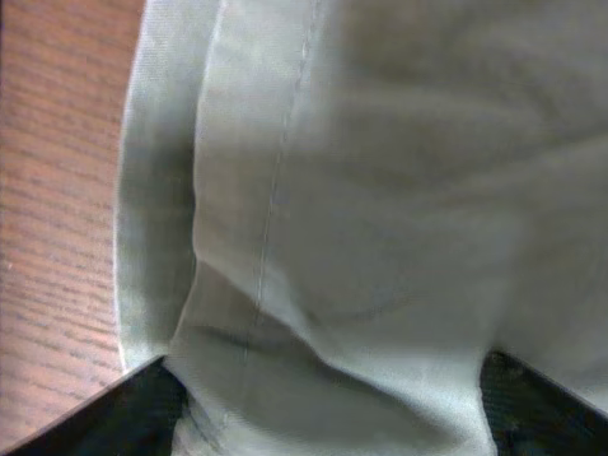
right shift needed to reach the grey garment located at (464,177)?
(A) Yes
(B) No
A
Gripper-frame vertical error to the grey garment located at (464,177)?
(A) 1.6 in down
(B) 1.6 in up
B
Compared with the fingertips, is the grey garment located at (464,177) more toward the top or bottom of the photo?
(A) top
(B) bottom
A
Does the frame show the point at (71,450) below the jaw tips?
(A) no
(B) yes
B
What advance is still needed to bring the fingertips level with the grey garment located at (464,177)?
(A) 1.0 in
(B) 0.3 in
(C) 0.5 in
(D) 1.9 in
A
